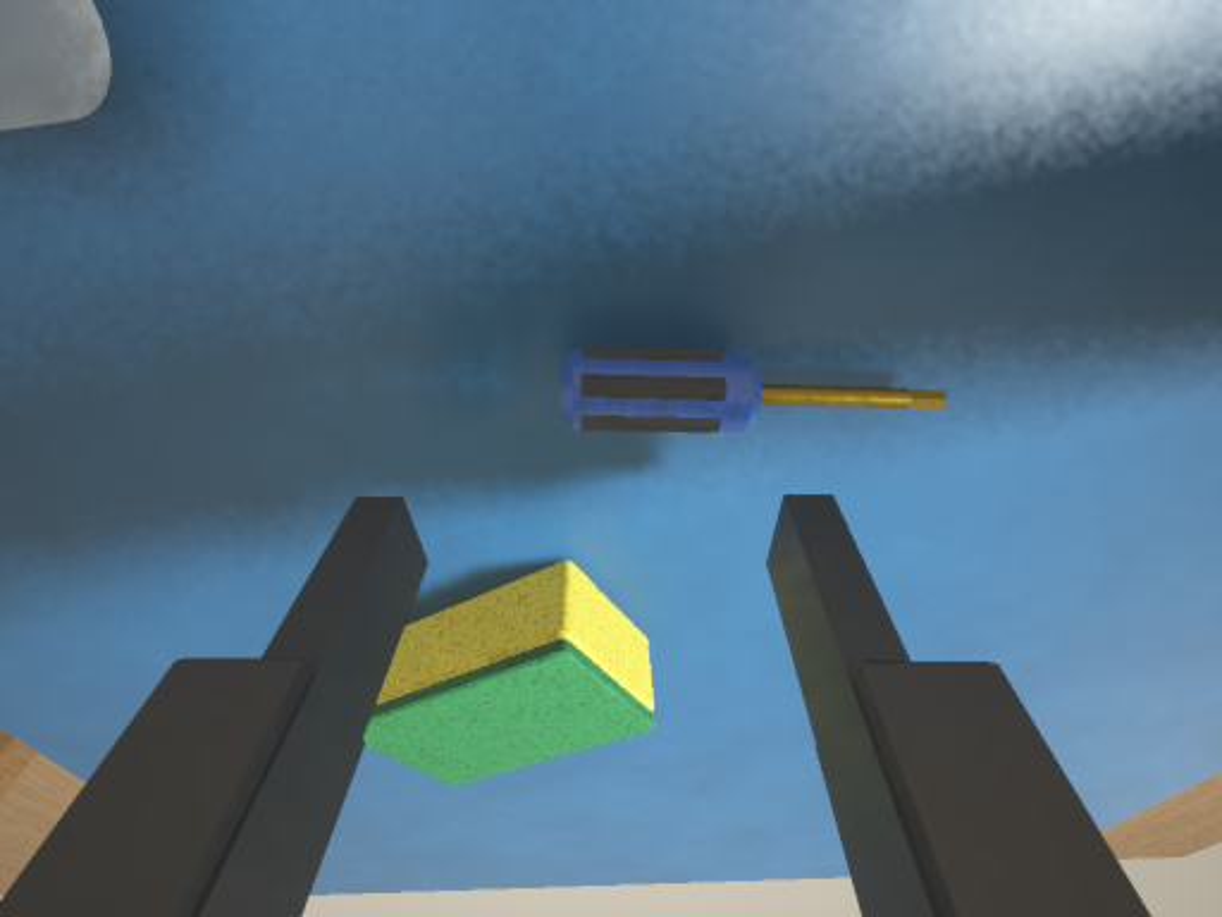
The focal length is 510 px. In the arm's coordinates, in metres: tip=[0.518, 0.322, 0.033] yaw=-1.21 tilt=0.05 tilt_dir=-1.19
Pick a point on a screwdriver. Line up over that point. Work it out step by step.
Screwdriver: at (695, 392)
Where the gripper would land: (592, 437)
Offset right in the image ≈ 0.025 m
Offset up in the image ≈ 0.027 m
Image right, in the arm's axes = (cos(yaw), sin(yaw)) = (cos(-1.21), sin(-1.21)) = (0.353, -0.936)
Image up, in the arm's axes = (-sin(yaw), cos(yaw)) = (0.936, 0.353)
Move = offset right × image right + offset up × image up = 0.025 × (0.353, -0.936) + 0.027 × (0.936, 0.353) = (0.034, -0.014) m
New position = tip + move = (0.518, 0.322) + (0.034, -0.014) = (0.552, 0.308) m
Distance to move = √(0.034² + (-0.014)²) = 0.037 m
Lined up before moving (within 0.02 m)? 0.037 ≥ 0.02, so no
